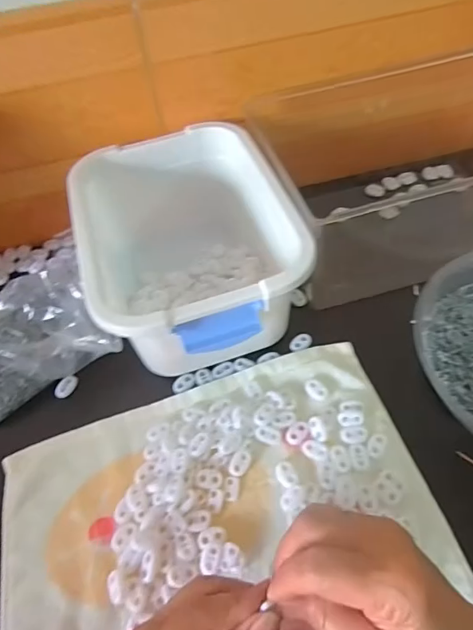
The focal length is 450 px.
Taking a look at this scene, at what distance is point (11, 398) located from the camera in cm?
42.9

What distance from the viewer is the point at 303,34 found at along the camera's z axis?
18.53 inches

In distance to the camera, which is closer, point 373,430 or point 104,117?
point 373,430

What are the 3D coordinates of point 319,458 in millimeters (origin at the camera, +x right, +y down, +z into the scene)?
(69, 119, 381)

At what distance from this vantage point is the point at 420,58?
50.1 cm

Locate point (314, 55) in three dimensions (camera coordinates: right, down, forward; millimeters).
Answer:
(86, -285, 489)

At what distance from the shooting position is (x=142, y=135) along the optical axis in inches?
19.62

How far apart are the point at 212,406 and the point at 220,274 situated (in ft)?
0.506

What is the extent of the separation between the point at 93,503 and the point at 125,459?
42 millimetres

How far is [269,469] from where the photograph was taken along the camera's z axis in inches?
14.96

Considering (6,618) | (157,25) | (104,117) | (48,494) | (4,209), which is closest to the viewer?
(6,618)

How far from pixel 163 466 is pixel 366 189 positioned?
420 mm

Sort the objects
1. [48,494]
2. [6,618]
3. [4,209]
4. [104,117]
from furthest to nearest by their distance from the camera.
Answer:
[4,209] → [104,117] → [48,494] → [6,618]

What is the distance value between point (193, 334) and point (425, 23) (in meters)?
0.416

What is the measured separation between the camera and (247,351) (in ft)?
1.469

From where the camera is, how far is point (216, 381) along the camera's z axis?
43.0 cm

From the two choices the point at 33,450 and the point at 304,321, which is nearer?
the point at 33,450

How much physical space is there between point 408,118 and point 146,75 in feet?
1.038

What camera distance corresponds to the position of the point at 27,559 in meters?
0.359

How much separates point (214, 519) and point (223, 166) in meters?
0.356

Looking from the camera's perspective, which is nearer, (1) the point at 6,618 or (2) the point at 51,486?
(1) the point at 6,618

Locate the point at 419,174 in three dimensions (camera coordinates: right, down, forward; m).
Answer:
(0.242, -0.187, 0.596)

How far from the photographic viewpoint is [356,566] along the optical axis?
22.8cm
